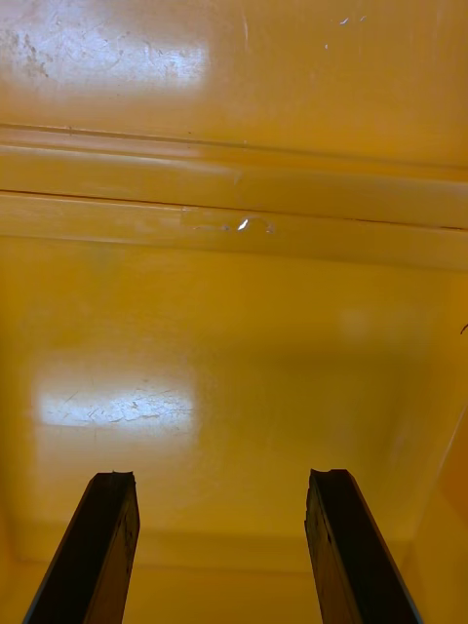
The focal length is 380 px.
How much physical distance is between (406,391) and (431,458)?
0.198 ft

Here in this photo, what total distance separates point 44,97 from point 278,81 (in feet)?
0.346

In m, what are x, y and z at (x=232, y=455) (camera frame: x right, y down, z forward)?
(0.005, 0.100, 0.250)

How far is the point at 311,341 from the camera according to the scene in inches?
8.60

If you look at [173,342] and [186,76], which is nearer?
[186,76]

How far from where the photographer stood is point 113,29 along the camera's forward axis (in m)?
0.161

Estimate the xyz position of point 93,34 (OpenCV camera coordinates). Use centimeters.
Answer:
(-5.6, -11.5, 16.2)

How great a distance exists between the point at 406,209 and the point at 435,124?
3.05 inches

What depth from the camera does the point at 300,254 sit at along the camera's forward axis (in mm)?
135

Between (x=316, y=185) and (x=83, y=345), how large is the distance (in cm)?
15.7

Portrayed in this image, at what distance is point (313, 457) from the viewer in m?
0.252

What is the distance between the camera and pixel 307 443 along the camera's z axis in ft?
0.809

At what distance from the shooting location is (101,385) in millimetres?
228

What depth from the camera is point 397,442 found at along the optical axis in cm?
24.7

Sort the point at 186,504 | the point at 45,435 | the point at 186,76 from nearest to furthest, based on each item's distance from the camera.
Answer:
the point at 186,76, the point at 45,435, the point at 186,504

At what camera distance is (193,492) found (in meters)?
0.262

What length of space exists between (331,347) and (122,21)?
189 mm

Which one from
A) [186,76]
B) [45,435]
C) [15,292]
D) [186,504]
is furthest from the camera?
[186,504]

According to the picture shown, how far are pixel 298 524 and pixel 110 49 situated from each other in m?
0.310

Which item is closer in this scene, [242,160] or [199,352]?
[242,160]

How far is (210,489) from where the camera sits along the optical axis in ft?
0.859

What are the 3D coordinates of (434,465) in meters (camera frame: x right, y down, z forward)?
(0.141, 0.110, 0.255)

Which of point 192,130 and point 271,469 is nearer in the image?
point 192,130
